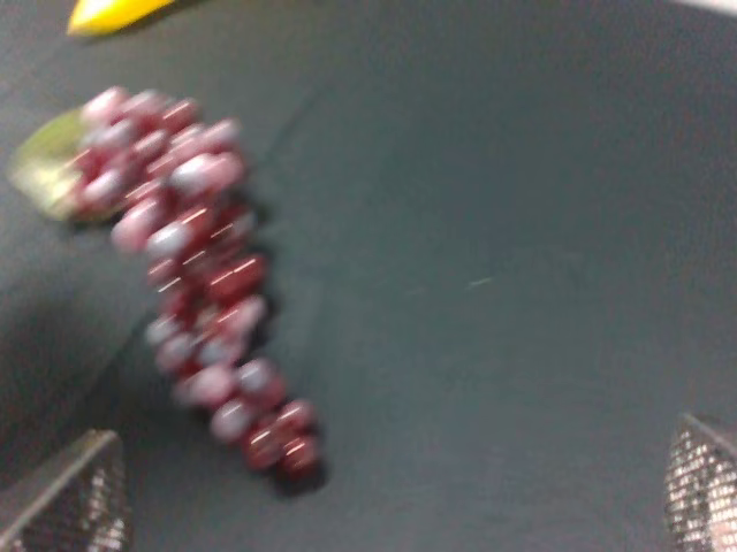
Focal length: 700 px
Depth to the spot at (281, 462), please. Reply in plain English.
Answer:
About 35.8 cm.
Depth to the spot at (278, 192), please. Reply in plain English.
Answer:
About 46.6 cm.
Depth to the spot at (44, 423), please. Reply in plain English.
Answer:
About 37.4 cm.
Depth to the spot at (306, 100), please. Reply in plain English.
Answer:
About 51.6 cm.
Depth to the spot at (240, 378), please. Reply in plain English.
Answer:
About 35.9 cm.
Depth to the spot at (73, 351), please. Reply in plain English.
Answer:
About 39.9 cm.
